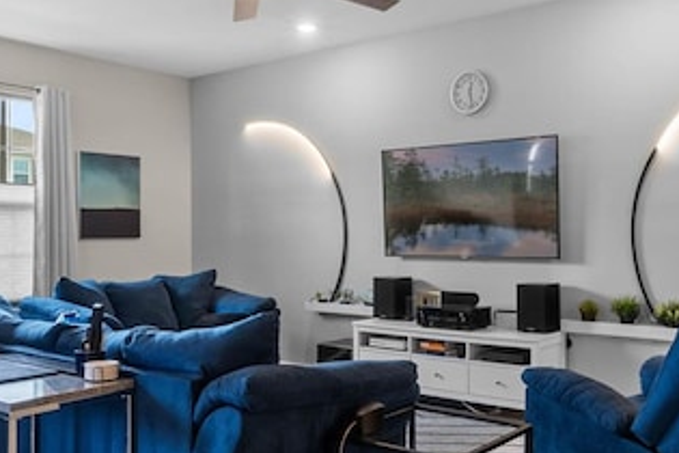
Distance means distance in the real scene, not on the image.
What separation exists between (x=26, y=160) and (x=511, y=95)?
4.08 meters

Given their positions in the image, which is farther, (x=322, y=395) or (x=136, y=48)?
(x=136, y=48)

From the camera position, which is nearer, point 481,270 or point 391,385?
point 391,385

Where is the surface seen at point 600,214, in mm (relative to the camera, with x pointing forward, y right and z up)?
(4716, 1749, 78)

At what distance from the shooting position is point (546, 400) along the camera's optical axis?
2951 mm

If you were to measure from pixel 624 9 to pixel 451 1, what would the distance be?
114 cm

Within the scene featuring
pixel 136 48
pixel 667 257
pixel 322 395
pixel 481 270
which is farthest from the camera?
pixel 136 48

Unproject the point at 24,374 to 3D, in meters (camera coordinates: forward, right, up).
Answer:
(2.50, -1.07, -0.51)

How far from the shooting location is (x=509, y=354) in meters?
4.73

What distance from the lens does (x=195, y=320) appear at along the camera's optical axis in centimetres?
576

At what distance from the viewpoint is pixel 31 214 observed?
20.4ft

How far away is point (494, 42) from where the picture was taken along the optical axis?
5.22 meters

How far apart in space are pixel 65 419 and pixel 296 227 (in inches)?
154

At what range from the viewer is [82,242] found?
21.5 ft

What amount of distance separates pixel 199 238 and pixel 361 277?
2.10m

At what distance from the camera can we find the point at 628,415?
2.58 m

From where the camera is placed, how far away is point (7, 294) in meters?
6.05

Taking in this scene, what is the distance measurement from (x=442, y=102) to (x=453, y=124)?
0.65ft

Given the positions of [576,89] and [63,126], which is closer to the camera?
[576,89]

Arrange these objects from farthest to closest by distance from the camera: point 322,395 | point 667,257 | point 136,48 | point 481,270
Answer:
point 136,48
point 481,270
point 667,257
point 322,395

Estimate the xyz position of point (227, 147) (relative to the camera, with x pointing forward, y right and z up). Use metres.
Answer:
(7.08, -1.09, 0.77)

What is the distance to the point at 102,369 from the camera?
233 centimetres

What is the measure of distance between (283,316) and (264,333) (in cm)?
418
